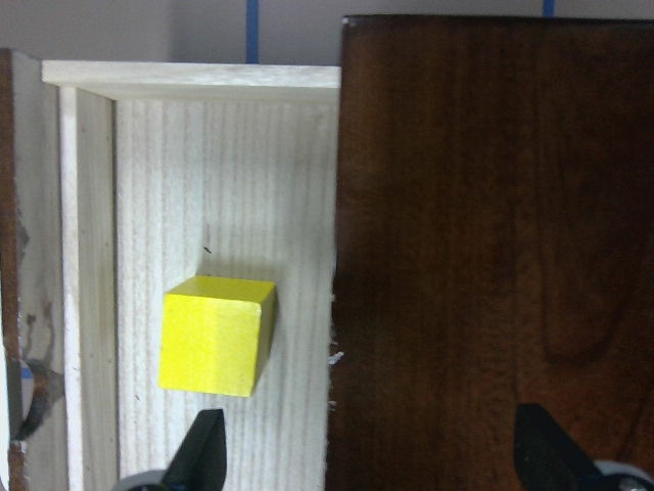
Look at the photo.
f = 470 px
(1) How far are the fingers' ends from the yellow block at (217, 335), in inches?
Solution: 4.2 inches
